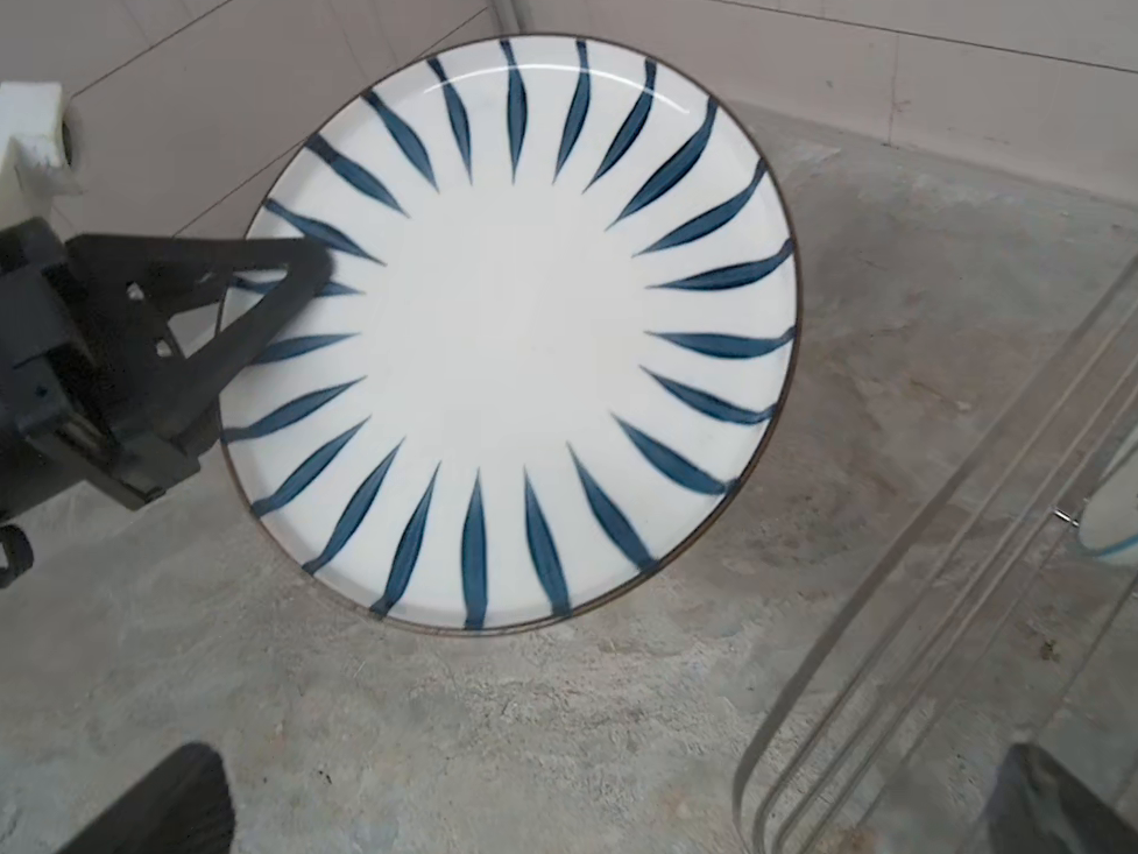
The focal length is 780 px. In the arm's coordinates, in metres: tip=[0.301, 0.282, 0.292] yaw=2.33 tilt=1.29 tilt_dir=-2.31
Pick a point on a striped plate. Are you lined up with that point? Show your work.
Striped plate: pixel (516, 340)
Where the gripper would land if lowered straight down: below the image
Offset right in the image ≈ -0.043 m
Offset up in the image ≈ 0.169 m
Image right, in the arm's axes = (cos(yaw), sin(yaw)) = (cos(2.33), sin(2.33)) = (-0.688, 0.725)
Image up, in the arm's axes = (-sin(yaw), cos(yaw)) = (-0.725, -0.688)
Move = offset right × image right + offset up × image up = -0.043 × (-0.688, 0.725) + 0.169 × (-0.725, -0.688) = (-0.093, -0.147) m
Goal = tip + move = (0.301, 0.282) + (-0.093, -0.147) = (0.208, 0.135) m
Distance to move = √((-0.093)² + (-0.147)²) = 0.174 m
Lined up (within 0.02 m)? 0.174 ≥ 0.02, so no
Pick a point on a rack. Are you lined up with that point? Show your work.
Rack: pixel (999, 463)
Where the gripper would land if lowered straight down: below the image
Offset right in the image ≈ 0.162 m
Offset up in the image ≈ 0.219 m
Image right, in the arm's axes = (cos(yaw), sin(yaw)) = (cos(2.33), sin(2.33)) = (-0.688, 0.725)
Image up, in the arm's axes = (-sin(yaw), cos(yaw)) = (-0.725, -0.688)
Move = offset right × image right + offset up × image up = 0.162 × (-0.688, 0.725) + 0.219 × (-0.725, -0.688) = (-0.270, -0.033) m
Goal = tip + move = (0.301, 0.282) + (-0.270, -0.033) = (0.031, 0.249) m
Distance to move = √((-0.270)² + (-0.033)²) = 0.272 m
Lined up (within 0.02 m)? 0.272 ≥ 0.02, so no
